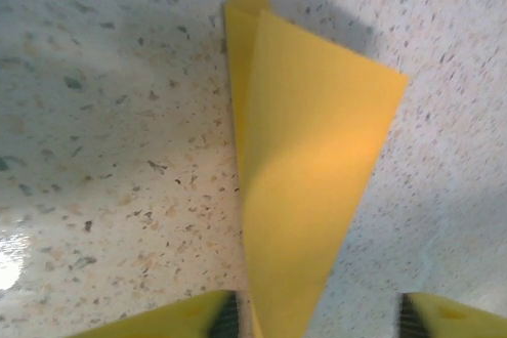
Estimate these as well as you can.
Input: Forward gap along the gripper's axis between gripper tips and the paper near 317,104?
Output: 3 inches
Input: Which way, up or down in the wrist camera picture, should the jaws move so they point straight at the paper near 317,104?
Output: up
